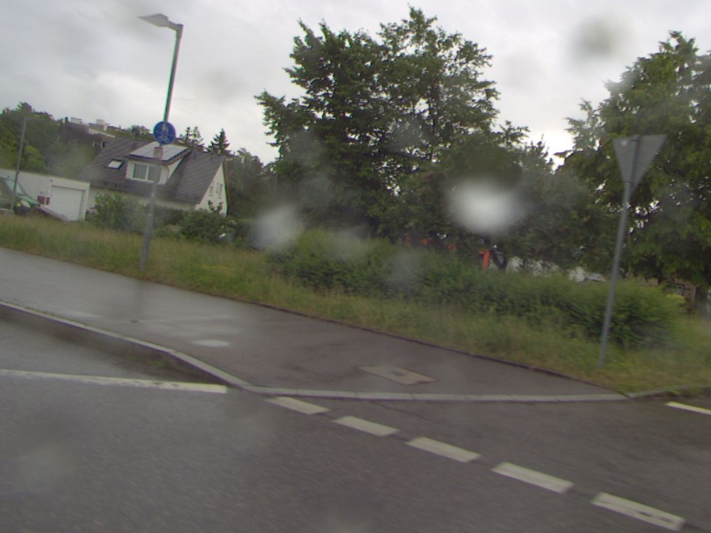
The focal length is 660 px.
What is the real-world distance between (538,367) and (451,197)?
196 inches

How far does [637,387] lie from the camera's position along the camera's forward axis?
290 inches

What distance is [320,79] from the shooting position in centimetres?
2051

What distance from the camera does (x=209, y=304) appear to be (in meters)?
9.42

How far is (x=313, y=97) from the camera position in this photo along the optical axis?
21078 millimetres

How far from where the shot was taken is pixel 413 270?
11.2m

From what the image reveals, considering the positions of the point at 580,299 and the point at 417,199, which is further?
the point at 417,199

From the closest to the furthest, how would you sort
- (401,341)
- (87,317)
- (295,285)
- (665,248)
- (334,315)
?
1. (87,317)
2. (401,341)
3. (334,315)
4. (295,285)
5. (665,248)

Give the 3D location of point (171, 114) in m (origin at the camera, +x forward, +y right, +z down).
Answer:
(12.35, -3.30, -2.67)

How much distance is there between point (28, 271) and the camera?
10485mm

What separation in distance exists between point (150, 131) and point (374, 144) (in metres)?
8.52

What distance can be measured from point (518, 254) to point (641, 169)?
444cm

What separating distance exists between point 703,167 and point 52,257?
1600 cm

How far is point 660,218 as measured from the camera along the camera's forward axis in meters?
18.9

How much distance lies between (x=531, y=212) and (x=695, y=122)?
8.76 meters

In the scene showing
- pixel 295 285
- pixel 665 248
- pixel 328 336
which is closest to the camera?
pixel 328 336

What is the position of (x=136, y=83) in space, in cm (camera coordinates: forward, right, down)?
(1206, -383, -313)

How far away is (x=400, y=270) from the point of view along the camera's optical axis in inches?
444

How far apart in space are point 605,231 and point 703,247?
1035cm

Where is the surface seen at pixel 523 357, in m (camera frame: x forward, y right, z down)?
(8.17, 2.12, 1.10)

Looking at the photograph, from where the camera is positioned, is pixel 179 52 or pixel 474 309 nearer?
pixel 474 309

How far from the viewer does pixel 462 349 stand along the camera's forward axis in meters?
8.45

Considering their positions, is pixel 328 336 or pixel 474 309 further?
pixel 474 309
